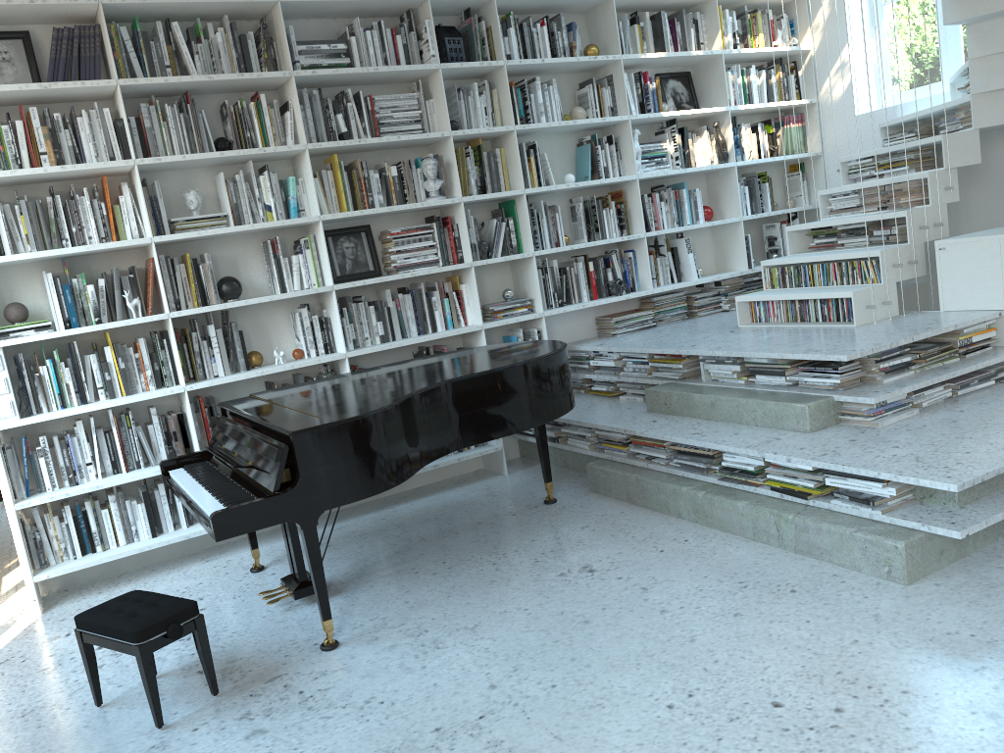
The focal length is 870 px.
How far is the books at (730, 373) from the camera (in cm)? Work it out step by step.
Edge pixels: (709, 373), (747, 374)
Physical size ≈ 19.3 cm
Size in the image = √((747 - 709)² + (374 - 373)²) = 38 px
Distance = focal length × physical size / size in the image = 870 × 19.3 / 38 = 441.9 cm
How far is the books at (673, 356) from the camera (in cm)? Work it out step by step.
Edge pixels: (651, 356), (695, 357)
Physical size ≈ 24.5 cm
Size in the image = √((695 - 651)² + (357 - 356)²) = 44 px
Distance = focal length × physical size / size in the image = 870 × 24.5 / 44 = 484.4 cm
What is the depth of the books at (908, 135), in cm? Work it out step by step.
Edge pixels: (883, 140), (932, 130)
Physical size ≈ 32.0 cm
Size in the image = √((932 - 883)² + (140 - 130)²) = 50 px
Distance = focal length × physical size / size in the image = 870 × 32.0 / 50 = 556.8 cm
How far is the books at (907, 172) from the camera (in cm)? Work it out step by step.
Edge pixels: (879, 175), (934, 167)
Physical size ≈ 32.6 cm
Size in the image = √((934 - 879)² + (175 - 167)²) = 56 px
Distance = focal length × physical size / size in the image = 870 × 32.6 / 56 = 506.5 cm
